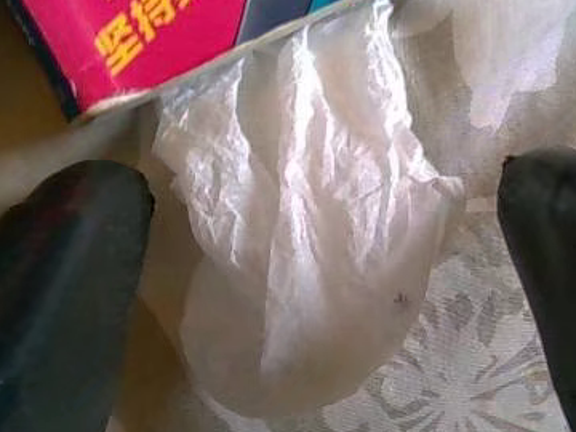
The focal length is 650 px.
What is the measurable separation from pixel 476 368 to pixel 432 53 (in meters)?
0.059

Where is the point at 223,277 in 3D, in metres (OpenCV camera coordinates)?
(-0.010, 0.009, 0.097)

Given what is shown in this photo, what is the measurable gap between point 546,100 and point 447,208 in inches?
1.42

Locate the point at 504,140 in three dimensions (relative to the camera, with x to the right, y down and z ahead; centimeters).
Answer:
(4.2, -1.5, 12.2)

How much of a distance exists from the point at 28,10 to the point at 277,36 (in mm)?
35

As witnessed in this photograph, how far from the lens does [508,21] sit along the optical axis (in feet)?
0.405

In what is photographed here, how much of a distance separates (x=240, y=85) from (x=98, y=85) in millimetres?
22

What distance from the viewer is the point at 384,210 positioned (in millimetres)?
102

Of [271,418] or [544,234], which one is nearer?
[544,234]

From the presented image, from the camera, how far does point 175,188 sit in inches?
3.76

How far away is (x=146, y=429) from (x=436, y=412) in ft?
0.170

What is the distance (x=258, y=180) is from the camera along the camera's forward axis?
0.095 meters

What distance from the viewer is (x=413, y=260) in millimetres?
105

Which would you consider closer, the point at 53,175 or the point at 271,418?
the point at 53,175

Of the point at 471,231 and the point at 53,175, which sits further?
the point at 471,231

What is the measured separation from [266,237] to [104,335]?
0.027 metres

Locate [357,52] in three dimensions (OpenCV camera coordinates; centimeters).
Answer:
(1.1, -2.7, 10.6)

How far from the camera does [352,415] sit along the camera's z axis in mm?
113

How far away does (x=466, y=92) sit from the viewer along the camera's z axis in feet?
0.396

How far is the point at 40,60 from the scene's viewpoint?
83mm

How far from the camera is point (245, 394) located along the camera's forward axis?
105 mm
